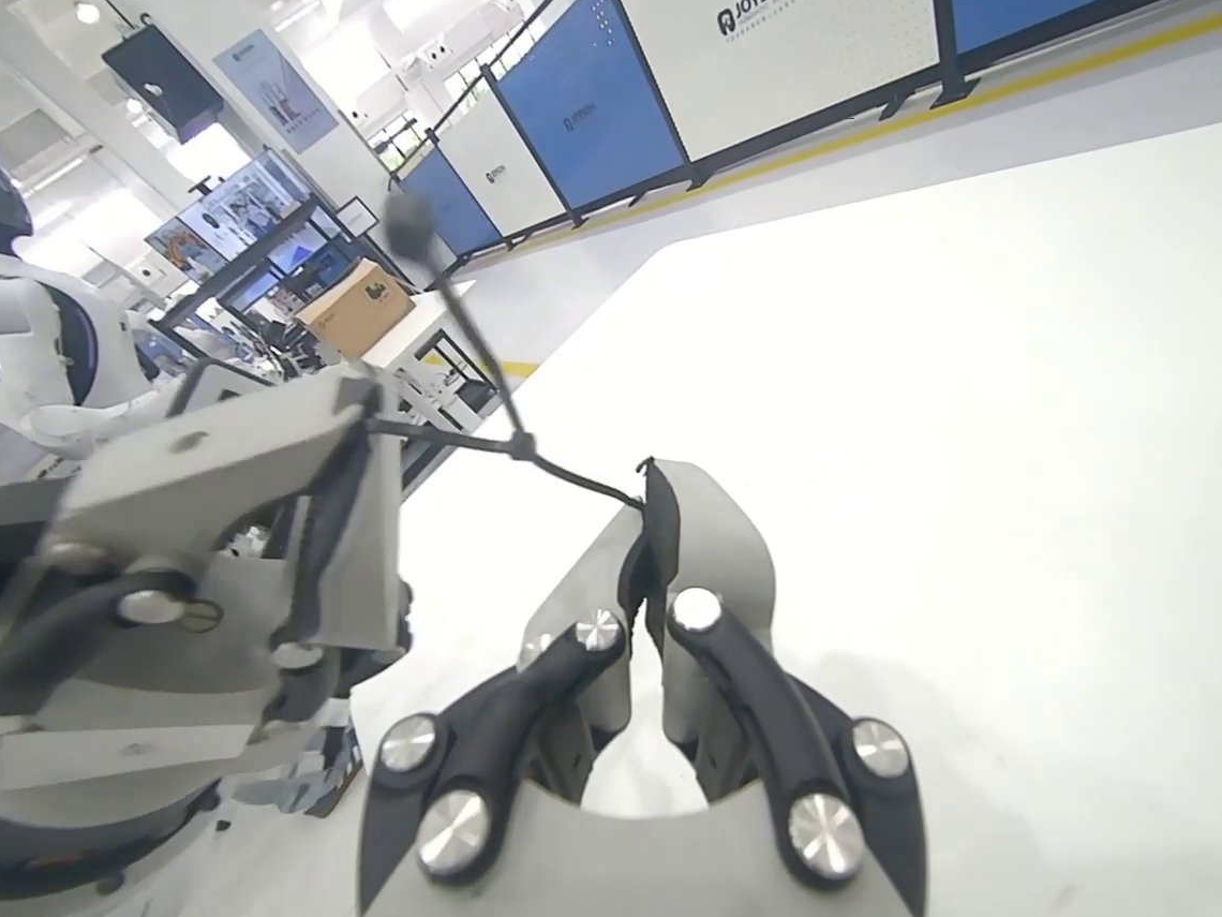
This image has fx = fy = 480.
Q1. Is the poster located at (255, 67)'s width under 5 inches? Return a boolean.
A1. false

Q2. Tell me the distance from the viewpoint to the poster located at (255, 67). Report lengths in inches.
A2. About 102.0 inches.

